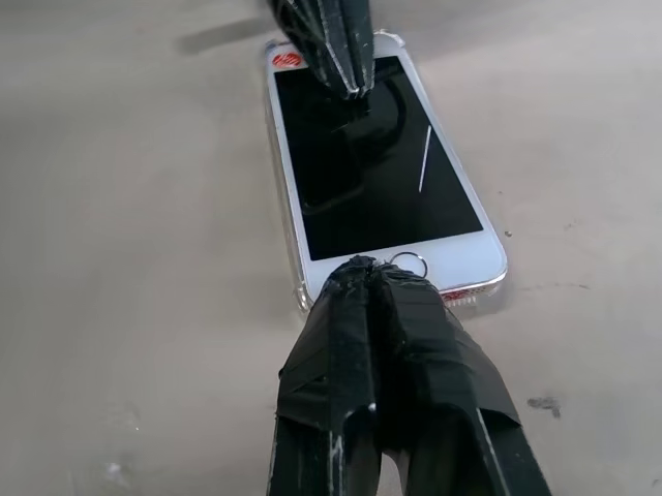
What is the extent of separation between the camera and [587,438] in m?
0.10

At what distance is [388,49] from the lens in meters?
0.17

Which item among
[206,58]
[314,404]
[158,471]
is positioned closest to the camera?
[314,404]

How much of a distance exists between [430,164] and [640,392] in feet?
0.28

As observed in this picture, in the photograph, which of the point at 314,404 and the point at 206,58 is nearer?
the point at 314,404

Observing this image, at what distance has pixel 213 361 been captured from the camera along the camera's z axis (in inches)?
4.42

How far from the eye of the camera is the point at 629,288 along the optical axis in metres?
0.12

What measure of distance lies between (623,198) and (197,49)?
0.581 ft

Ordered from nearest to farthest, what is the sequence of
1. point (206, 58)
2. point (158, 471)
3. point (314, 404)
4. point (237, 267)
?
1. point (314, 404)
2. point (158, 471)
3. point (237, 267)
4. point (206, 58)

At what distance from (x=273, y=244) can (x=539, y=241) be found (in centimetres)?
8.3

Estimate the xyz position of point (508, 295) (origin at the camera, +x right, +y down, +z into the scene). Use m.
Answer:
(0.053, 0.014, 0.118)

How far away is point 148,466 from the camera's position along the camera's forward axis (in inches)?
3.83

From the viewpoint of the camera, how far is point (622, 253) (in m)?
0.12

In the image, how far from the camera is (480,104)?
154mm

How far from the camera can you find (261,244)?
13.0 centimetres

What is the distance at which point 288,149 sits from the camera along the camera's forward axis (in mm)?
142

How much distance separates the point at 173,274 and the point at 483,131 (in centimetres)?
11.8

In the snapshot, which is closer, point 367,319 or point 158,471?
point 367,319

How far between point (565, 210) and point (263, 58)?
132mm

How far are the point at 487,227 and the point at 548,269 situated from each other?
0.85 inches

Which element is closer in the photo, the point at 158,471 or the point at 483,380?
the point at 483,380

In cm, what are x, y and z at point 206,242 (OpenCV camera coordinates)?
(-3.8, -0.2, 13.1)

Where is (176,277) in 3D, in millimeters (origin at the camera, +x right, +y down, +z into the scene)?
(-46, 9, 125)
